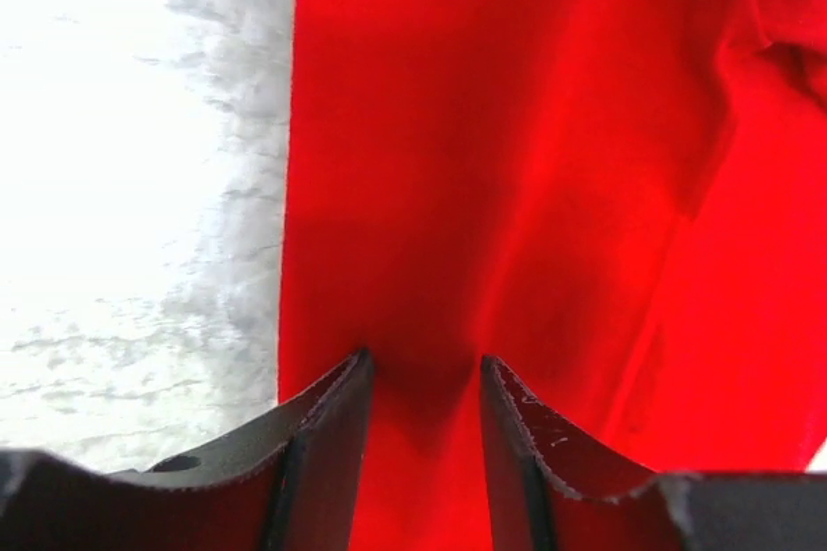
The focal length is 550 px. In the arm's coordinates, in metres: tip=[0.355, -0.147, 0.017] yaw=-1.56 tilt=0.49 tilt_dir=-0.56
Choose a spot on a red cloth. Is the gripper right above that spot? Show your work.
Red cloth: pixel (603, 175)
Where the gripper would land: (422, 365)
Offset right in the image ~ 0.047 m
Offset up in the image ~ 0.051 m
Image right, in the arm's axes = (cos(yaw), sin(yaw)) = (cos(-1.56), sin(-1.56)) = (0.011, -1.000)
Image up, in the arm's axes = (-sin(yaw), cos(yaw)) = (1.000, 0.011)
Move = offset right * image right + offset up * image up = 0.047 * (0.011, -1.000) + 0.051 * (1.000, 0.011) = (0.052, -0.046) m
Target = tip + move = (0.355, -0.147) + (0.052, -0.046) = (0.407, -0.193) m
Length of the move = sqrt(0.052**2 + (-0.046)**2) = 0.069 m
Lined up (within 0.02 m)? 0.069 >= 0.02, so no
